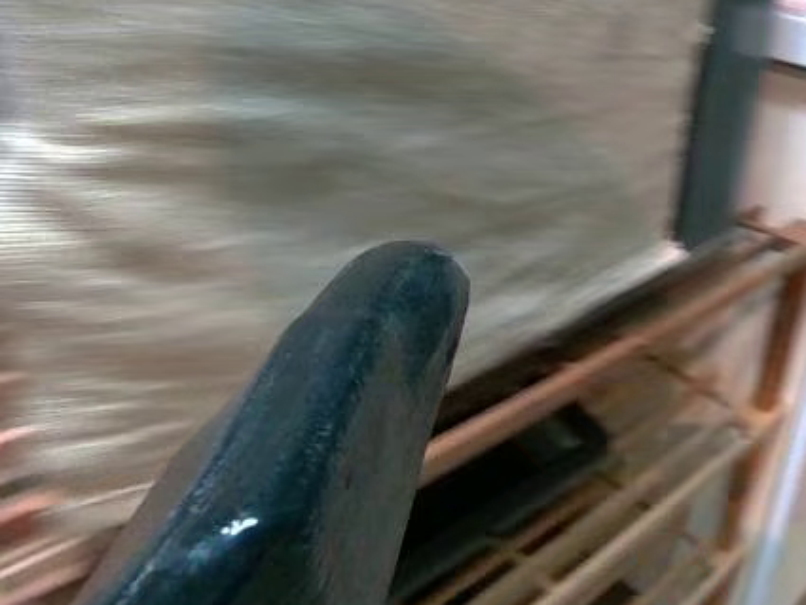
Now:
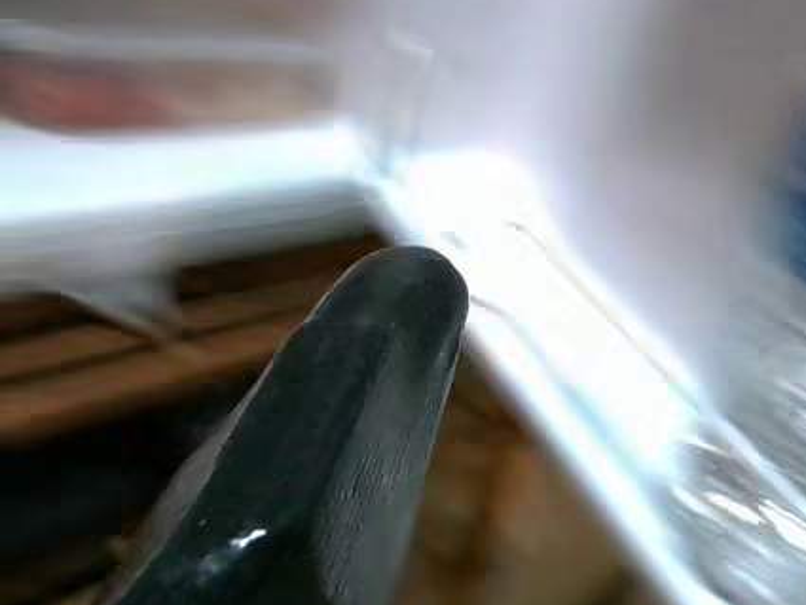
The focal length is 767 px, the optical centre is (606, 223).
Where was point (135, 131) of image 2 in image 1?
hidden
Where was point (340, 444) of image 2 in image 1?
on the gripper
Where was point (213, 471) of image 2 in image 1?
on the gripper
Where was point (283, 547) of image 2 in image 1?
on the gripper
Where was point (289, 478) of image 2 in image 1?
on the gripper
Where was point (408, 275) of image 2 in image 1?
on the gripper
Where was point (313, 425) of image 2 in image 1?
on the gripper
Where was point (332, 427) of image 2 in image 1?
on the gripper
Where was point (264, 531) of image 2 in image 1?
on the gripper
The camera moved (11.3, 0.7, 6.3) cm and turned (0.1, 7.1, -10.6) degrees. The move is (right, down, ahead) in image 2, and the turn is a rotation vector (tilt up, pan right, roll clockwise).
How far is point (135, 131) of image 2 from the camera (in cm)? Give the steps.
Match in image 1: hidden, so can't triangulate
Depth: about 41.7 cm
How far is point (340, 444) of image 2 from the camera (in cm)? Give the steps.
Match in image 1: it moves with the camera, so can't triangulate
Depth: about 6.0 cm
